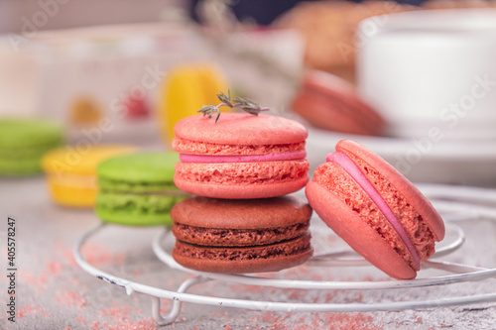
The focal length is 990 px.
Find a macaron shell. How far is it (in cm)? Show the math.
Pixel: (247, 263)
Endpoints: (178, 262), (312, 253)
Size in pixels = sqrt((312 - 178)^2 + (262 - 253)^2) = 134 px
Actual size: about 4.4 cm
Distance from the camera = focal length * actual size / size in pixels = 990 * 4.4 / 134 = 32.5 cm
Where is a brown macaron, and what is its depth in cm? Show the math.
Pixel: (241, 234)
Endpoints: (174, 234), (309, 233)
Size in pixels = sqrt((309 - 174)^2 + (234 - 233)^2) = 135 px
Actual size: about 4.4 cm
Distance from the camera = focal length * actual size / size in pixels = 990 * 4.4 / 135 = 32.3 cm
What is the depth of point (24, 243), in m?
0.425
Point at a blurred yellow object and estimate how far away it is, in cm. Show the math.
Pixel: (77, 172)
Endpoints: (50, 191), (131, 146)
Size in pixels = sqrt((131 - 50)^2 + (191 - 146)^2) = 93 px
Actual size: about 4.5 cm
Distance from the camera = focal length * actual size / size in pixels = 990 * 4.5 / 93 = 47.9 cm
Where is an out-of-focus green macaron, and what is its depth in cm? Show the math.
Pixel: (138, 189)
Endpoints: (96, 200), (173, 179)
Size in pixels = sqrt((173 - 96)^2 + (200 - 179)^2) = 80 px
Actual size: about 3.1 cm
Distance from the camera = focal length * actual size / size in pixels = 990 * 3.1 / 80 = 38.4 cm
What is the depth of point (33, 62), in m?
0.600
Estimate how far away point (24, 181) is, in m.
0.551
